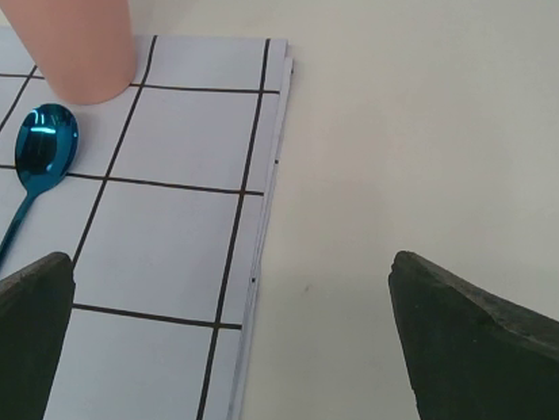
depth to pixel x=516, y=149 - 33.3 cm
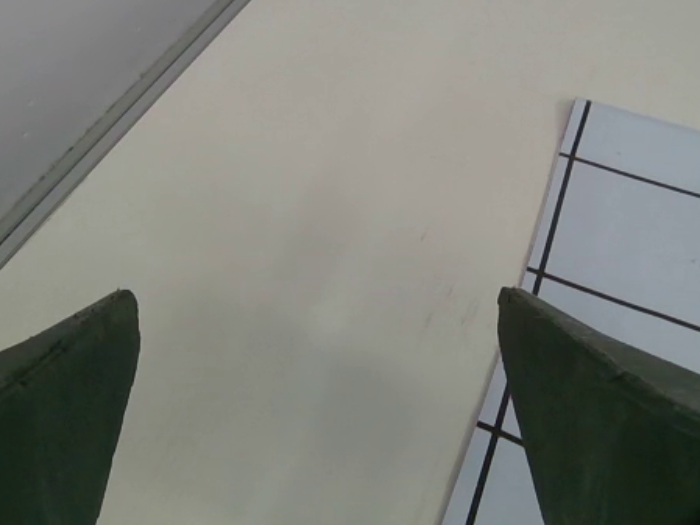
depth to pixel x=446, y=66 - 38.1 cm
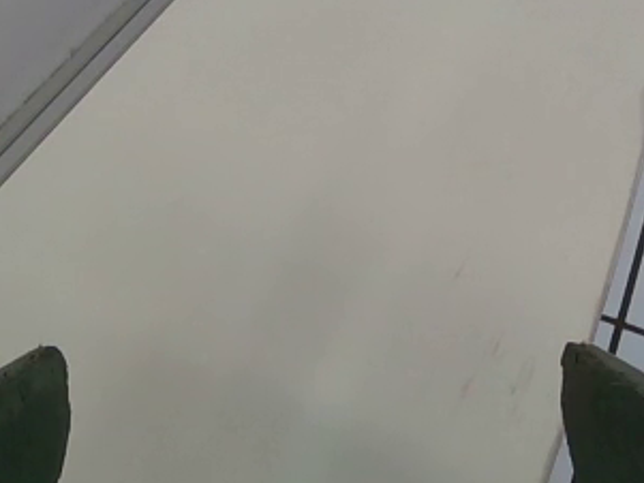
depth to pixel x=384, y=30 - 39.1 cm
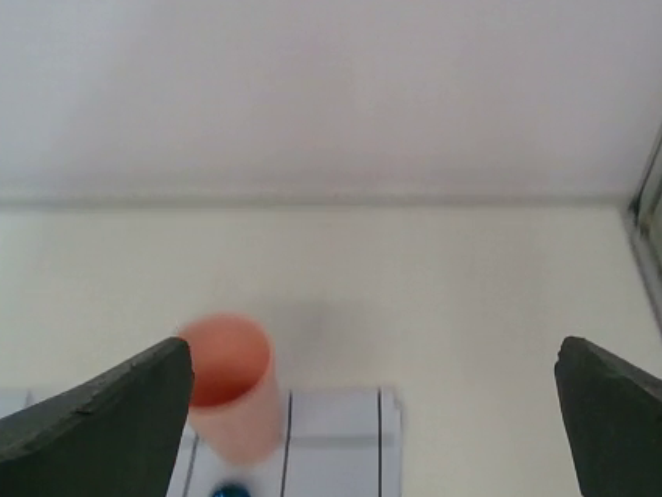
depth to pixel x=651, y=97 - 65.5 cm
